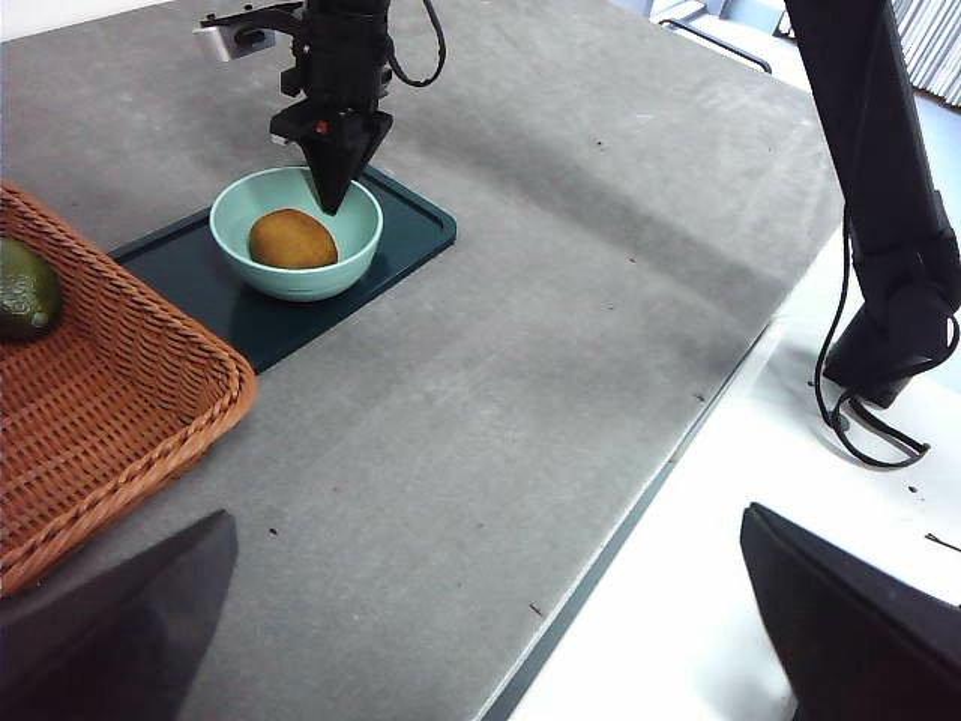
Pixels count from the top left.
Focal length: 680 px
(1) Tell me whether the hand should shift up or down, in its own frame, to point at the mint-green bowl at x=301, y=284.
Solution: down
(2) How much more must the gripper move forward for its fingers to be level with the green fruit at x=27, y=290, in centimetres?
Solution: 30.4
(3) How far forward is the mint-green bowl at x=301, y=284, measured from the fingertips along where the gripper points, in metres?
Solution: 0.369
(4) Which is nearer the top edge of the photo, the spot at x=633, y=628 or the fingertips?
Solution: the fingertips
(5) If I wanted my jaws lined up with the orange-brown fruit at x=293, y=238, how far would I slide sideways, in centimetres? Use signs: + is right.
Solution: -14.6
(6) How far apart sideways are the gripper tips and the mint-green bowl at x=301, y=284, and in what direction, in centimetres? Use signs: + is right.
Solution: -13.7
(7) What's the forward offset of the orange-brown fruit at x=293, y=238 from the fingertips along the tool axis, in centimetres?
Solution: 39.4
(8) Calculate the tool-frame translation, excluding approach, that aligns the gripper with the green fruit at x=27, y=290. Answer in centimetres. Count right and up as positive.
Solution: [-28.6, -3.5]
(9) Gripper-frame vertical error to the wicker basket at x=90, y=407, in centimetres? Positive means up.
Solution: -10.3
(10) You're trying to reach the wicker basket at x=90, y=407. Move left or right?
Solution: left
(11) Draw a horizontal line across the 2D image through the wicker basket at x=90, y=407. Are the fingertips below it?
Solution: yes
